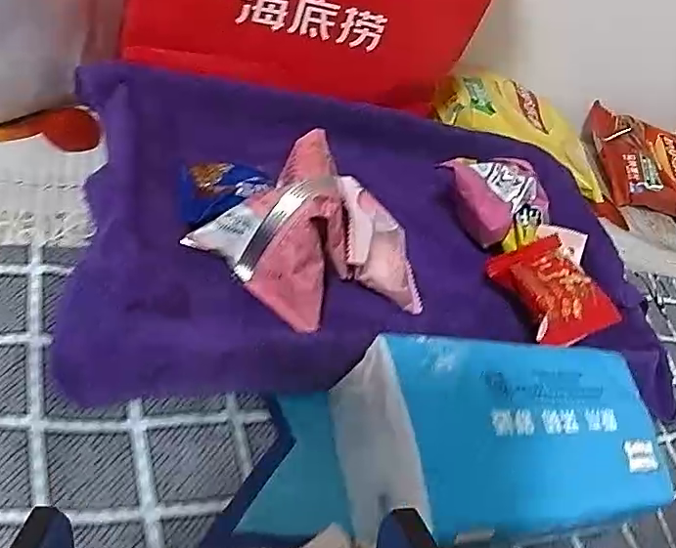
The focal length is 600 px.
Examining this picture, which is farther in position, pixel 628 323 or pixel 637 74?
pixel 637 74

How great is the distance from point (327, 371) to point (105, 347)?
9.9 centimetres

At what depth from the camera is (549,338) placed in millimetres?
313

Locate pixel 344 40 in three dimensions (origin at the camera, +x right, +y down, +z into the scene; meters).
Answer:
(0.010, -0.157, 0.383)

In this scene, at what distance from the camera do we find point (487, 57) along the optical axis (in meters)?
0.559

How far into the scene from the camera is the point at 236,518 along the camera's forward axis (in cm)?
22.2

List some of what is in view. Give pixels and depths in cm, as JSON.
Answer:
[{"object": "blue tissue pack", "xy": [510, 440], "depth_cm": 22.7}]

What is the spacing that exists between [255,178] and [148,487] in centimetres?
18.9

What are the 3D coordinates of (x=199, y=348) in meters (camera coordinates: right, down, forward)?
(-0.054, 0.029, 0.231)

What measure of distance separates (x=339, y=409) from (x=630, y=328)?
0.226 meters

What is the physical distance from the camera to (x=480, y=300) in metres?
0.366

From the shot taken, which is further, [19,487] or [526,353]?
[526,353]

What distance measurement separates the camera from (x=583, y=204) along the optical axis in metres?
0.444

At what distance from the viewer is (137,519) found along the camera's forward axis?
207mm

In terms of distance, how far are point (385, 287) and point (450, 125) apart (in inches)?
7.43

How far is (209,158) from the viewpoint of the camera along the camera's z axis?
359mm

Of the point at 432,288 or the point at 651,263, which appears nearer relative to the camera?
the point at 432,288

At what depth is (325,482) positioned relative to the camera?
0.816 ft
